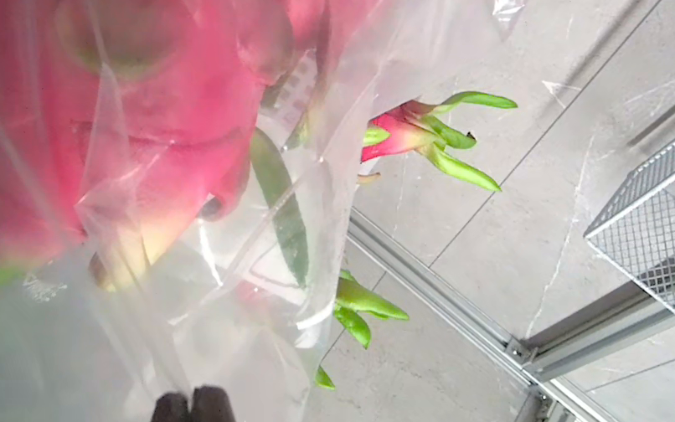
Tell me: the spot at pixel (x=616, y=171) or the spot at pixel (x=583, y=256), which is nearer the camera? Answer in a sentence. Of the spot at pixel (x=616, y=171) and the spot at pixel (x=583, y=256), the lower depth value goes to the spot at pixel (x=616, y=171).
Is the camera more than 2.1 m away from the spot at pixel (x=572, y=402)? No
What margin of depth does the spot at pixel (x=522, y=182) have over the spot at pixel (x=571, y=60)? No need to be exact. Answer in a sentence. The front-to-back separation from the spot at pixel (x=571, y=60) back to the spot at pixel (x=522, y=182) is 0.15 m.
